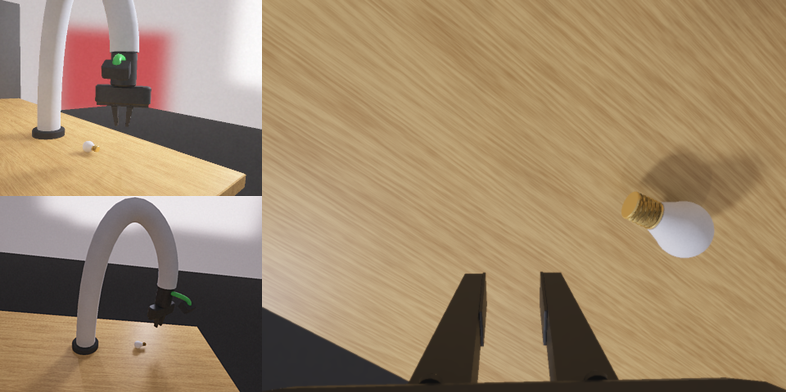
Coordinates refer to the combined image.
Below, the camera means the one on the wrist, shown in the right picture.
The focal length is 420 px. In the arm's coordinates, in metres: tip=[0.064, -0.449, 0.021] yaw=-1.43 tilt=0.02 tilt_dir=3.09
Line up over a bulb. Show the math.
Bulb: pixel (671, 224)
Where the gripper would land: (512, 192)
Gap right in the picture: about 0.071 m
Gap up in the picture: about -0.006 m
Picture right, in the arm's axes = (cos(yaw), sin(yaw)) = (cos(-1.43), sin(-1.43)) = (0.140, -0.990)
Picture up, in the arm's axes = (-sin(yaw), cos(yaw)) = (0.990, 0.140)
Move = gap right * picture right + gap up * picture up = 0.071 * (0.140, -0.990) + (-0.006) * (0.990, 0.140) = (0.004, -0.071) m
New position = tip + move = (0.064, -0.449) + (0.004, -0.071) = (0.068, -0.520) m
Distance to move = sqrt(0.004^2 + (-0.071)^2) = 0.071 m
Already lined up (within 0.02 m)? 0.071 >= 0.02, so no
